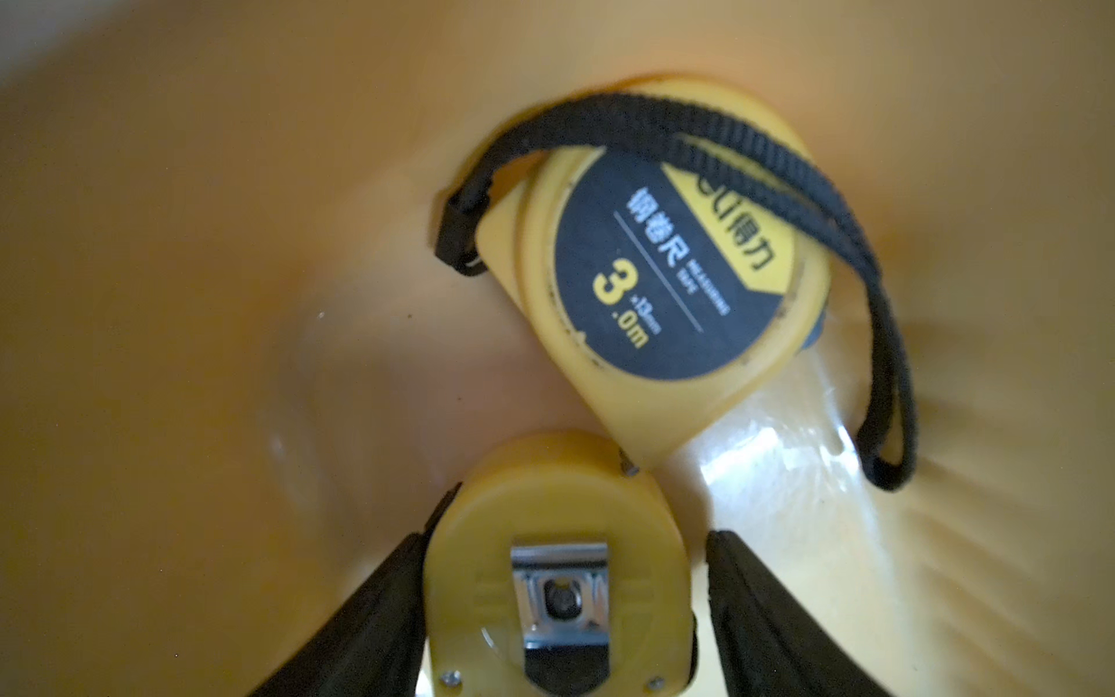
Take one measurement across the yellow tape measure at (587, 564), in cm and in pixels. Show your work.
Actual size ≈ 5.6 cm
Edges: (424, 564), (689, 564)
Size in the image = 689 - 424 = 265 px
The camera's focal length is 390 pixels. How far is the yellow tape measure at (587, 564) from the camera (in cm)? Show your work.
Depth = focal length · actual size / size in the image = 390 · 5.6 / 265 = 8.2 cm
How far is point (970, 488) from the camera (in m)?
0.077
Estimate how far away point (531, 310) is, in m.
0.071
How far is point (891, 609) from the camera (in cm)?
10.3
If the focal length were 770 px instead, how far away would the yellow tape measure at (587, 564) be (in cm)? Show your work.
Depth = focal length · actual size / size in the image = 770 · 5.6 / 265 = 16.3 cm
